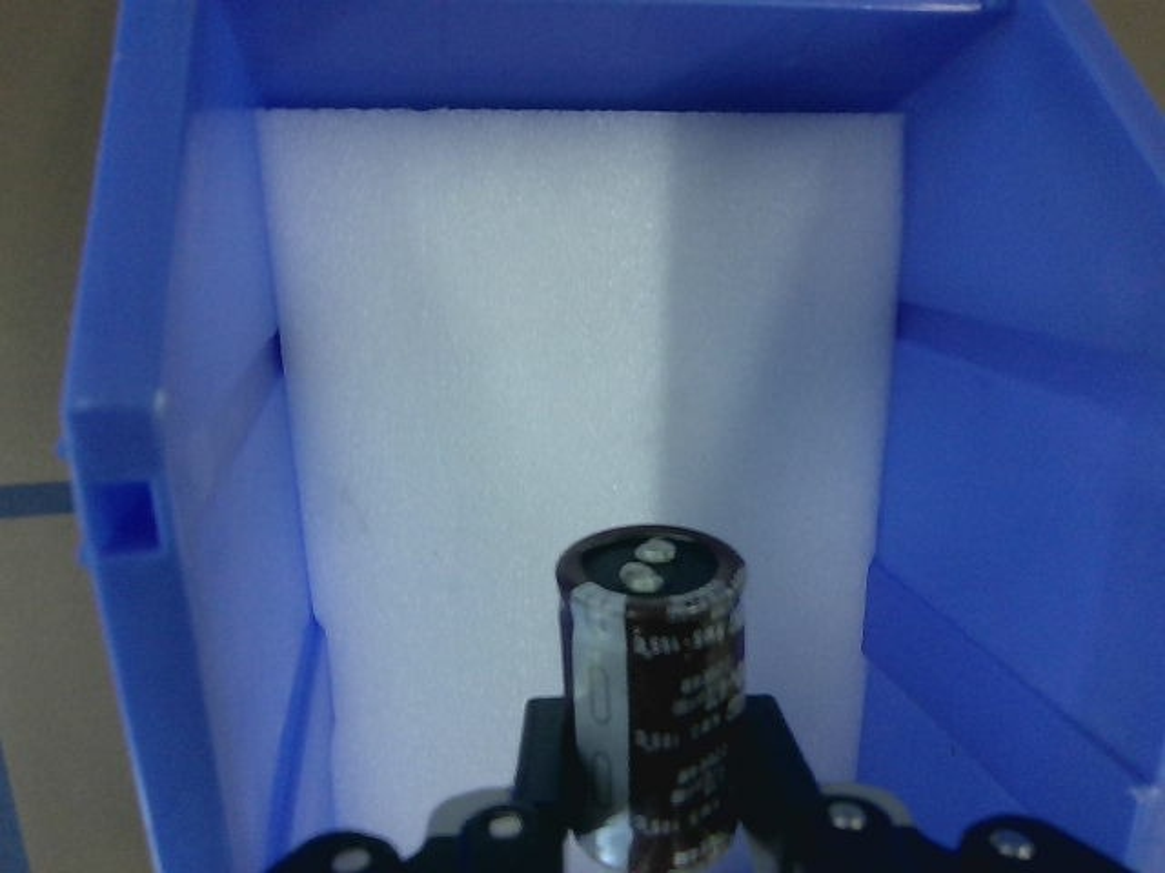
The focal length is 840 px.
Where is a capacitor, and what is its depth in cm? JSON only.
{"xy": [652, 619], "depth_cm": 12.5}
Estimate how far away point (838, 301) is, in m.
0.254
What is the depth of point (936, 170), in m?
0.230
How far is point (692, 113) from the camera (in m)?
0.232
